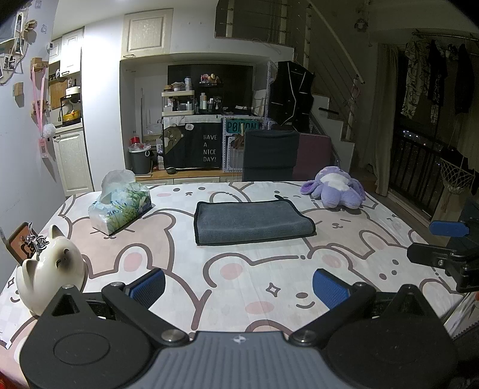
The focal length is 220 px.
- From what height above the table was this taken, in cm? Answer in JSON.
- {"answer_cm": 31.9}
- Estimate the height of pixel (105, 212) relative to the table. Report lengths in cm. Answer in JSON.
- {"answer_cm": 6.5}
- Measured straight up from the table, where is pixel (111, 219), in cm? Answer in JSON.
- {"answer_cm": 4.5}
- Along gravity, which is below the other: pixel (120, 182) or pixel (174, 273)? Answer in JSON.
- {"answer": "pixel (174, 273)"}
